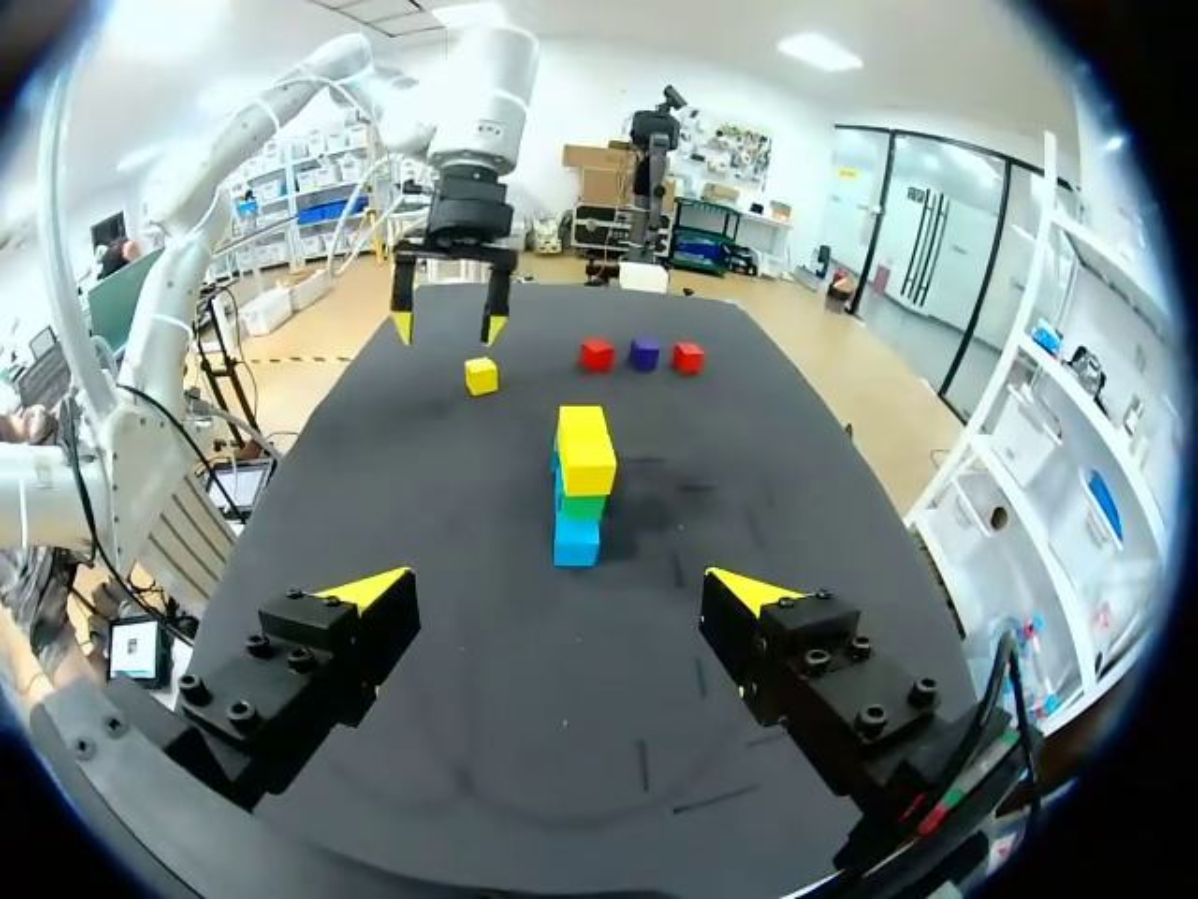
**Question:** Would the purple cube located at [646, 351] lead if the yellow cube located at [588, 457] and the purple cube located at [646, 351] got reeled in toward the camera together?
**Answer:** No.

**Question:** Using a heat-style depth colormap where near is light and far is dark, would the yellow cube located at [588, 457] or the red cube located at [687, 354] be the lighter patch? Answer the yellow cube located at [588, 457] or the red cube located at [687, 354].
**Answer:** The yellow cube.

